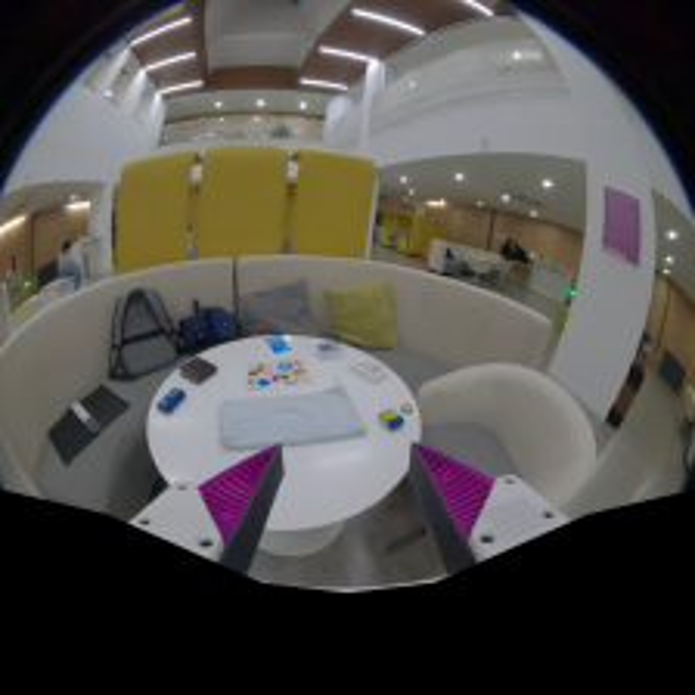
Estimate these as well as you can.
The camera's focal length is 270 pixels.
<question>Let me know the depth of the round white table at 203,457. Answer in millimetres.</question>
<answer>533 millimetres</answer>
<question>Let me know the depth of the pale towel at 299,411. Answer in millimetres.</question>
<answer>716 millimetres</answer>
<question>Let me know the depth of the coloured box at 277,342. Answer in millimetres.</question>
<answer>1069 millimetres</answer>
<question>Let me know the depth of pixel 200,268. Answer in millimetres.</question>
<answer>1408 millimetres</answer>
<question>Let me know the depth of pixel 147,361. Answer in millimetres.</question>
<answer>1124 millimetres</answer>
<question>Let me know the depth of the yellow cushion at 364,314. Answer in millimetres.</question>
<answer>1631 millimetres</answer>
